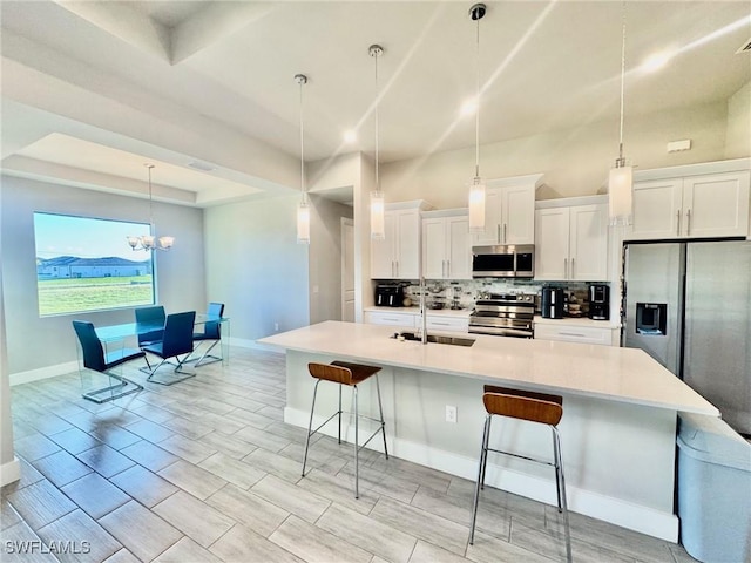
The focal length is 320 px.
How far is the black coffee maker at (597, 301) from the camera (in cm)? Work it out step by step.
Opposite edges: (599, 282), (599, 320)
Real span ≈ 41.0 cm
Apparent span = 320 − 282 = 38 px
Depth = focal length × real span ÷ apparent span = 320 × 41.0 ÷ 38 = 345.3 cm
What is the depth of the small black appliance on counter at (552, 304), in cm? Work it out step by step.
Opposite edges: (552, 285), (552, 319)
Real span ≈ 37.6 cm
Apparent span = 319 − 285 = 34 px
Depth = focal length × real span ÷ apparent span = 320 × 37.6 ÷ 34 = 353.9 cm
